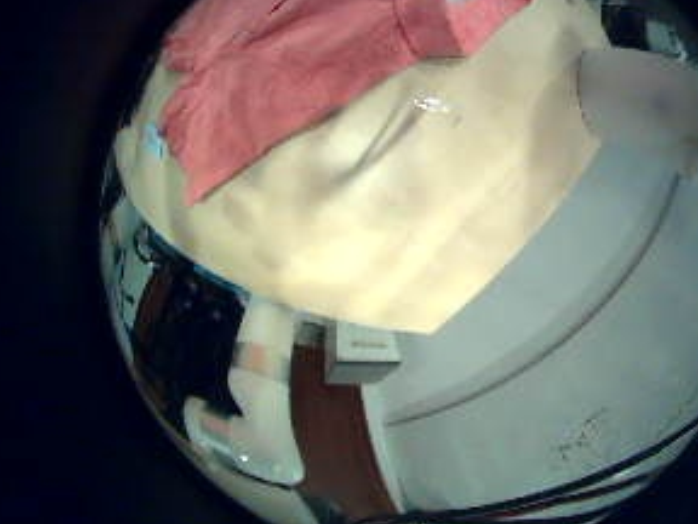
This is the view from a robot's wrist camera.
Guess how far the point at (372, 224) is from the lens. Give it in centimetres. About 21.4cm
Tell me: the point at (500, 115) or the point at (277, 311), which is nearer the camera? The point at (500, 115)
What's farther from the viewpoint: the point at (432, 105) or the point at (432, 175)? The point at (432, 175)
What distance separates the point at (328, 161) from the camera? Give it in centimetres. About 17.1cm
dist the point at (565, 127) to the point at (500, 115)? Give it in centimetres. About 13.4cm
